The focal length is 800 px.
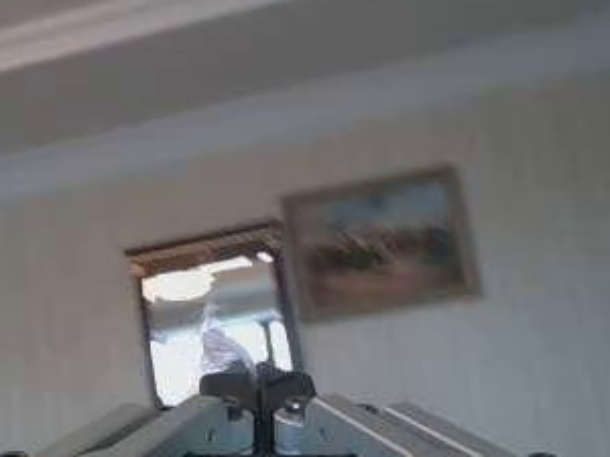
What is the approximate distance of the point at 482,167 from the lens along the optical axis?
3771mm

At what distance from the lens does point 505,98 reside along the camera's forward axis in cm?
381.6

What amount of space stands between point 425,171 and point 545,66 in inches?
29.27

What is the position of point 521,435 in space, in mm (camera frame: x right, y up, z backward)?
(914, -884, -3545)

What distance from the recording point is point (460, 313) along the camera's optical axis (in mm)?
3669

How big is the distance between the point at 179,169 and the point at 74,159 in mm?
567

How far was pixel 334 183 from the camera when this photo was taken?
12.551 feet

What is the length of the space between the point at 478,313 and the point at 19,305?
220.2cm

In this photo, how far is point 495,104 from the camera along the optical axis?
3.81m

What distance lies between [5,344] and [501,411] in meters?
2.35

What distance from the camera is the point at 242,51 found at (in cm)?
334.4

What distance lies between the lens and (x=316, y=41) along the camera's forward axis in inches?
133.26

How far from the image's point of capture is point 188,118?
3949mm

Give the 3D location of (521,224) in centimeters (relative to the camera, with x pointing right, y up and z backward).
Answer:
(96.4, 2.1, -371.2)

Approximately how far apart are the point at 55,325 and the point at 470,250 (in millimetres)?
2008

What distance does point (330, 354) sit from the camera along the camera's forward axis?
3689mm

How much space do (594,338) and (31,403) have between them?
2.60 meters

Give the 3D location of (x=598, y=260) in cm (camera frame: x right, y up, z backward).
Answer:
(127.5, -13.9, -365.0)
